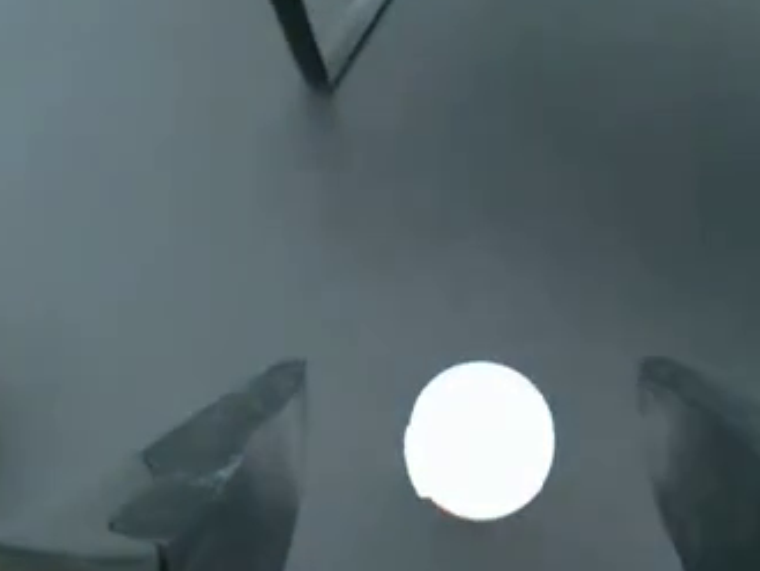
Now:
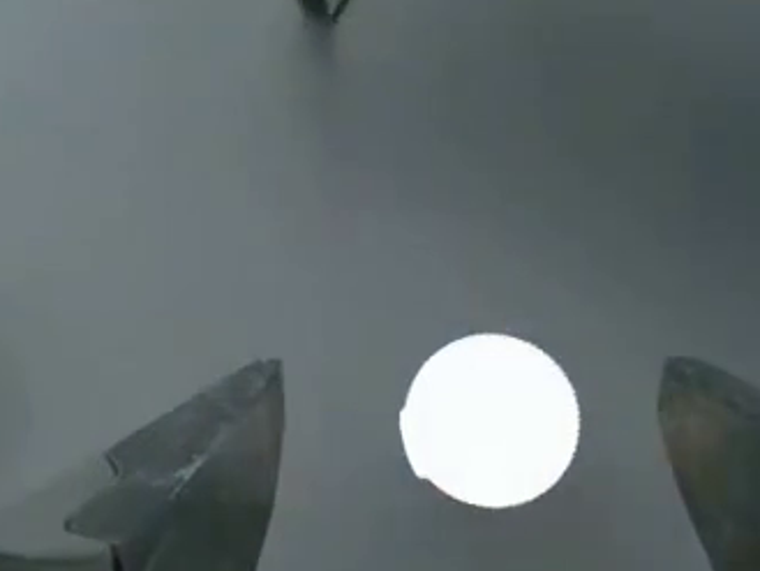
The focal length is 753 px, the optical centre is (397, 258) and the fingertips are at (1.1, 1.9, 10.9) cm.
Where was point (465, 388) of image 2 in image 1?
[457, 415]
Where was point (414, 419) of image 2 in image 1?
[416, 443]
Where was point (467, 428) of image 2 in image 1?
[461, 449]
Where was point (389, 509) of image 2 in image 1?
[394, 524]
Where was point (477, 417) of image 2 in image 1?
[468, 432]
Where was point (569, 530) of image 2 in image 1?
[552, 539]
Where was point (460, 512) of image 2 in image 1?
[457, 525]
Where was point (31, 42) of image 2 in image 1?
[61, 114]
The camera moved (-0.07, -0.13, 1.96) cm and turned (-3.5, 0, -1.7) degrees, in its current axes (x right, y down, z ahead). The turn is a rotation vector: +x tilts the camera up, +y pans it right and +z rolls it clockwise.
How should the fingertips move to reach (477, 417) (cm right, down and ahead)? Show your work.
Match in image 1: (468, 432)
Lens distortion: small
Without the rotation = (468, 432) rotated by (3.5, 0, 1.7) degrees = (463, 386)
Disparity in y = 386 − 417 = -31 px
Pixels from centre = 386 − 258 = 128 px
Depth = (focal length × move down − pixels from centre × move ahead) / disparity = (753 × (-0.13) − 128 × 1.96) / (-31) = (-97.89 − 250.88) / (-31) = -348.77 / (-31) = 11.3 cm
Right of the camera = (x − centre x) × depth / focal length = (477 − 397) × 11.3 / 753 = 1.2 cm
Down from the camera = (y − centre y) × depth / focal length = (417 − 258) × 11.3 / 753 = 2.4 cm
From the fingertips = (right, down, depth) − fingertips = (1.2, 2.4, 11.3) − (1.1, 1.9, 10.9) = (0.1, 0.5, 0.4) cm
Would closing now pinch that exact spot? yes
